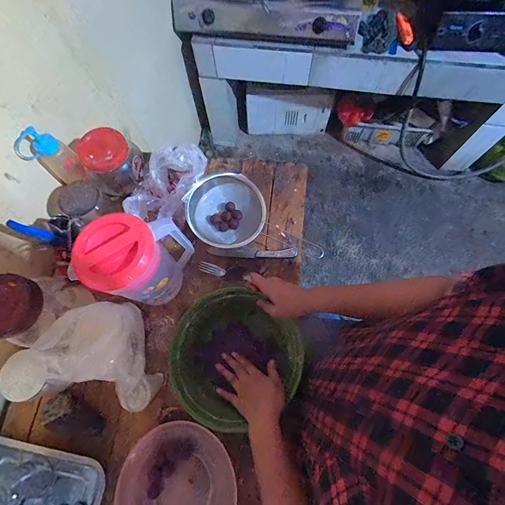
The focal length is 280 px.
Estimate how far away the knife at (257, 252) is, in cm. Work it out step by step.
Edges: (207, 251), (298, 253)
Real span across the line of sight ≈ 21.4 cm
Apparent span = √((298 − 207)² + (253 − 251)²) = 91 px
Distance from the camera = focal length × real span ÷ apparent span = 280 × 21.4 ÷ 91 = 65.8 cm
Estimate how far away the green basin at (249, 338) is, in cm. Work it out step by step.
Edges: (236, 286), (236, 434)
Real span across the line of sight ≈ 28.5 cm
Apparent span = 434 − 286 = 148 px
Distance from the camera = focal length × real span ÷ apparent span = 280 × 28.5 ÷ 148 = 53.9 cm
